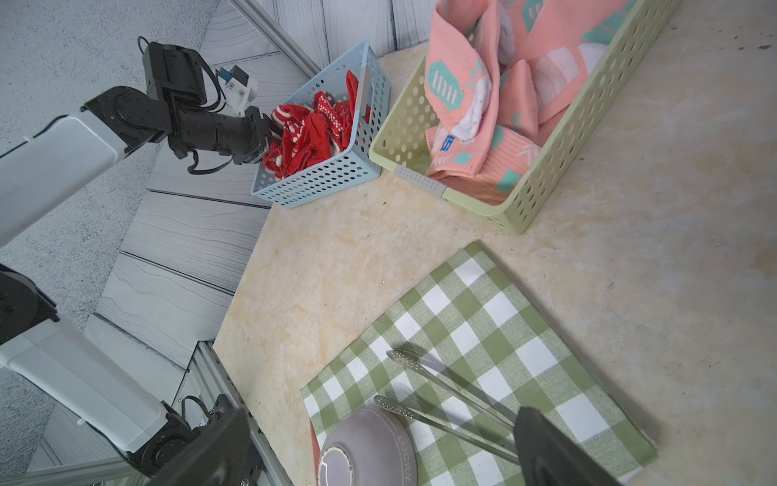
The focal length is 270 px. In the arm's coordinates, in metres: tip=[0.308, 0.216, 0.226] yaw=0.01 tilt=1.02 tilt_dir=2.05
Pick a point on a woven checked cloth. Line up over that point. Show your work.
Woven checked cloth: pixel (465, 321)
Going straight down, the gripper lands at: (518, 396)
Offset right in the image ≈ -0.041 m
Offset up in the image ≈ 0.066 m
Image right, in the arm's axes = (cos(yaw), sin(yaw)) = (cos(0.01), sin(0.01)) = (1.000, 0.010)
Image up, in the arm's axes = (-sin(yaw), cos(yaw)) = (-0.010, 1.000)
Move = offset right × image right + offset up × image up = -0.041 × (1.000, 0.010) + 0.066 × (-0.010, 1.000) = (-0.042, 0.066) m
Goal = tip + move = (0.308, 0.216) + (-0.042, 0.066) = (0.266, 0.282) m
Distance to move = √((-0.042)² + 0.066²) = 0.078 m
Lined up already (within 0.02 m)? 0.078 ≥ 0.02, so no
